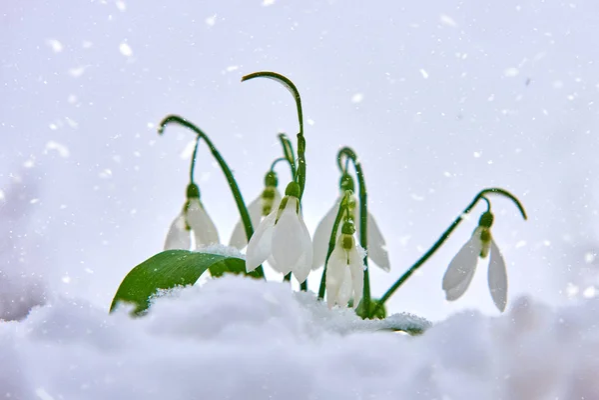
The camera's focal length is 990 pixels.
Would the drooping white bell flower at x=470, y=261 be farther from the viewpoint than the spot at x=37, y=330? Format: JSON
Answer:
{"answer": true}
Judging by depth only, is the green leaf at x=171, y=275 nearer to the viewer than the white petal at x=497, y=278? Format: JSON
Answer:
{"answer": true}
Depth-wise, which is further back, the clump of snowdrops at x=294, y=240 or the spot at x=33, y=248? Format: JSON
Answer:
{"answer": "spot at x=33, y=248"}
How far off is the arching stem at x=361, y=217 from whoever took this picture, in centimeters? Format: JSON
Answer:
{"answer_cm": 31.7}
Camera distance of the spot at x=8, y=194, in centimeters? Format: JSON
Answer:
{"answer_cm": 33.9}
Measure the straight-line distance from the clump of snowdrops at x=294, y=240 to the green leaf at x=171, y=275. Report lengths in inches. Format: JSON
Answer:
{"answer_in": 1.4}
